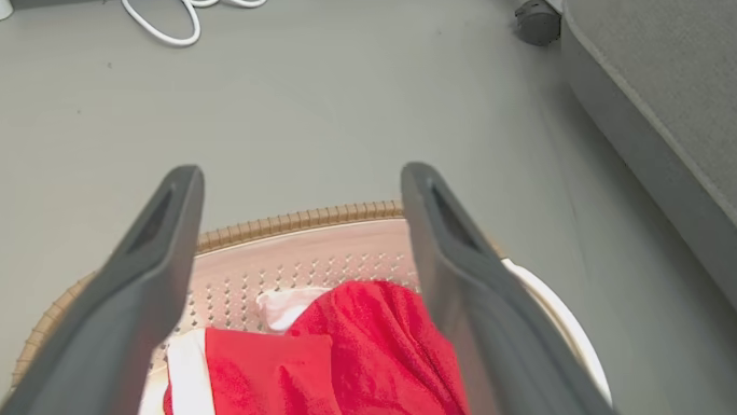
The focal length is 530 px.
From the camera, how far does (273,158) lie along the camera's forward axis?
0.544m

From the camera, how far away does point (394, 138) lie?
0.589 m

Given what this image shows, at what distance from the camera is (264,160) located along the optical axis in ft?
1.778

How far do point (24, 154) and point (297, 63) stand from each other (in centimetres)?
31.7

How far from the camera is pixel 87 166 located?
0.496 meters

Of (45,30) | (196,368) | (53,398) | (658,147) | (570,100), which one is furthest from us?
(570,100)

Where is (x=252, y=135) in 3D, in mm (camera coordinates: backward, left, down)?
(-555, 125, -78)

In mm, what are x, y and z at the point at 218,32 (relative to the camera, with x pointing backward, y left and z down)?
(-625, 188, -219)

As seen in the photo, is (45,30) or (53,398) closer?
(53,398)

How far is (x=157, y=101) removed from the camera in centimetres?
55.2

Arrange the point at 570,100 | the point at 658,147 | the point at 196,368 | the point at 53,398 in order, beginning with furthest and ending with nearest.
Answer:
1. the point at 570,100
2. the point at 658,147
3. the point at 196,368
4. the point at 53,398

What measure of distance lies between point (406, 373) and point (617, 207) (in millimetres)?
355

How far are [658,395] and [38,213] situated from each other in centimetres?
57.6

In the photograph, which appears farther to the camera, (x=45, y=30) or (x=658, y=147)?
(x=45, y=30)

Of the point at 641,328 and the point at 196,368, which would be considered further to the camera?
the point at 641,328

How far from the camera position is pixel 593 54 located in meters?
0.544

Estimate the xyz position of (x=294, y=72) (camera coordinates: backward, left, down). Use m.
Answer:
(-0.615, 0.088, -0.163)

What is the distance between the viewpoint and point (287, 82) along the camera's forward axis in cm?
60.5

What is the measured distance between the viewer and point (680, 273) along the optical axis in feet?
1.852

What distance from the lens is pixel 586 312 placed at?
52.3 centimetres

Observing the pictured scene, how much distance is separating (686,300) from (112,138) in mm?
597

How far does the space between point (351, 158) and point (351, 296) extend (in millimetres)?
203

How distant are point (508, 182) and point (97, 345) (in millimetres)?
554
